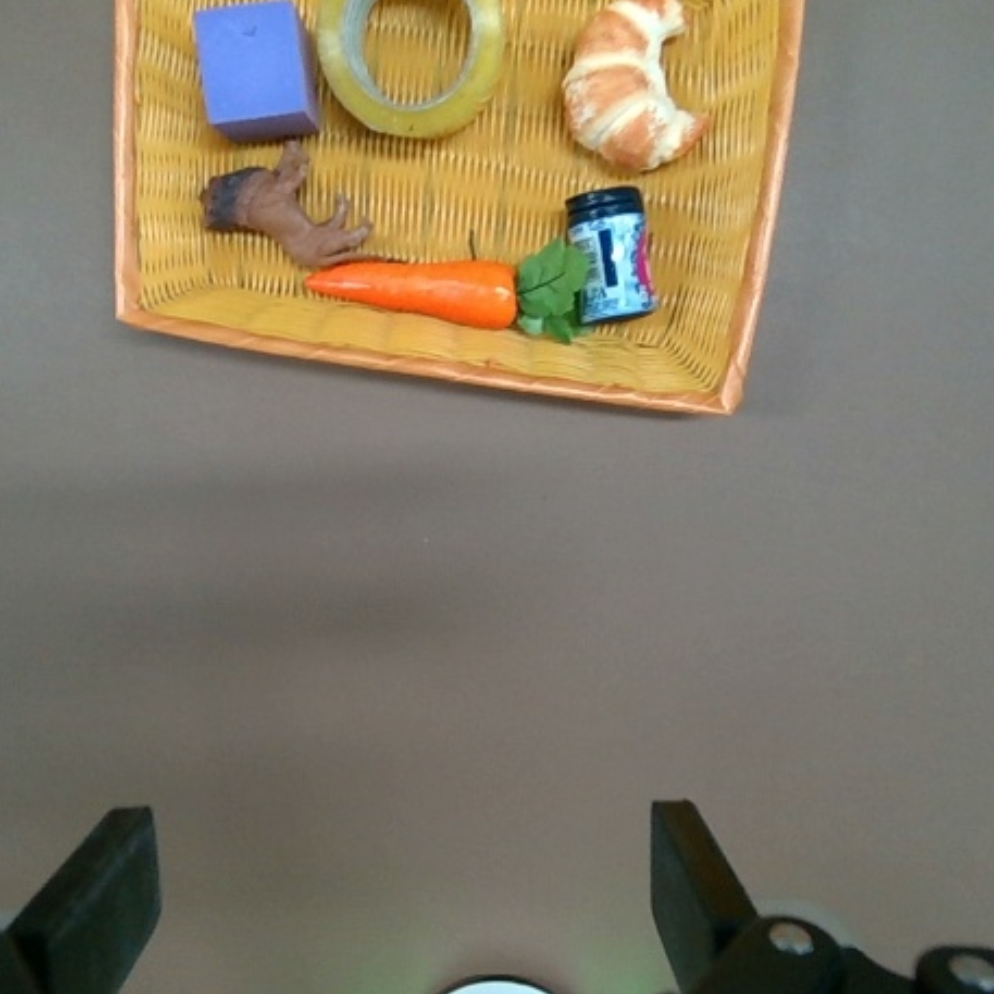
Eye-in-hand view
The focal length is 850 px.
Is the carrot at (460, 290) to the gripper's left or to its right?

Right!

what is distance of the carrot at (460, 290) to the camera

Roughly 53.0cm from the viewpoint.

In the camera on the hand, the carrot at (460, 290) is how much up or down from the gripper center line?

Moving 15.4cm up aligns it.

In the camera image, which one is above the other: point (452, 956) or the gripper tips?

The gripper tips appear above point (452, 956) in the camera image.

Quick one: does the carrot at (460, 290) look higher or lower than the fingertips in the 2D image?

The carrot at (460, 290) is higher in the 2D image.

